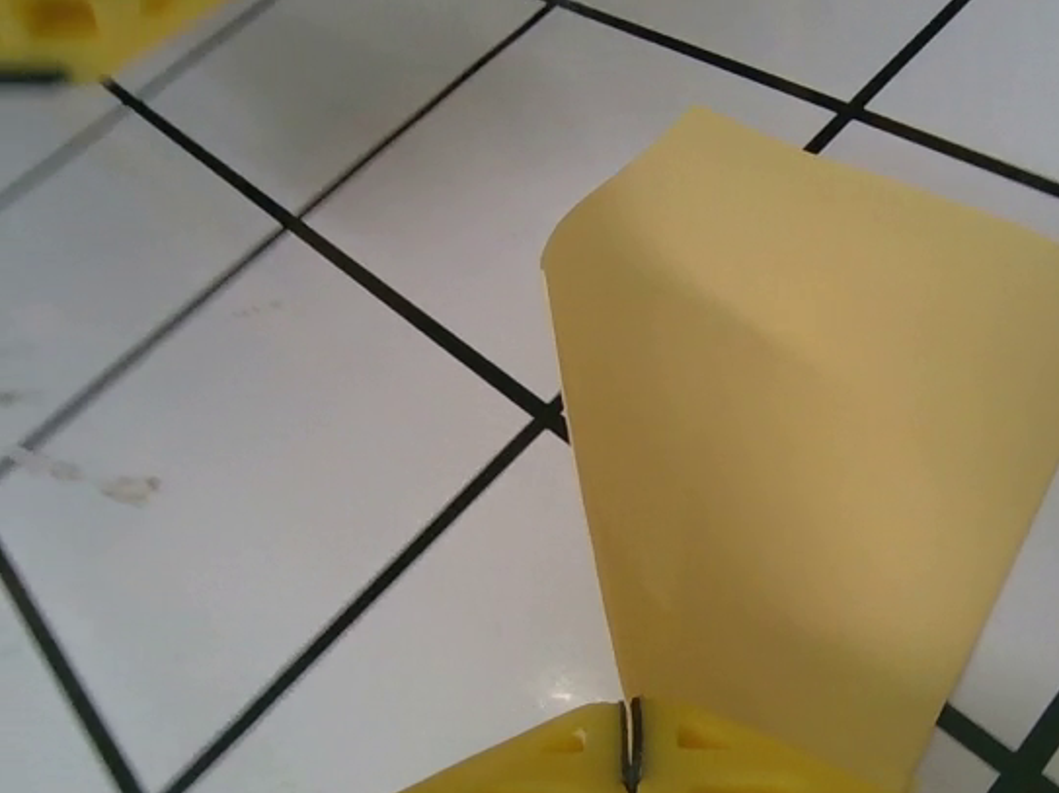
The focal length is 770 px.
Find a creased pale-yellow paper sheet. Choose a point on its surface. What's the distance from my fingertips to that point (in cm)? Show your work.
Where the fingertips would meet: at (634, 748), depth ≈ 9.3 cm
Creased pale-yellow paper sheet: at (833, 367), depth ≈ 14.2 cm
Ahead = object depth - fingertip depth = 14.2 - 9.3 = 4.9 cm
Right of the fingertips ≈ 3.8 cm
Down from the fingertips ≈ -5.2 cm
Distance = √(ahead² + right² + down²) = √(4.9² + 3.8² + (-5.2)²) = 8.1 cm
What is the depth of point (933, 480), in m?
0.129
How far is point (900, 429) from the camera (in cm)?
13.4
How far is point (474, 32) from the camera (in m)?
0.222
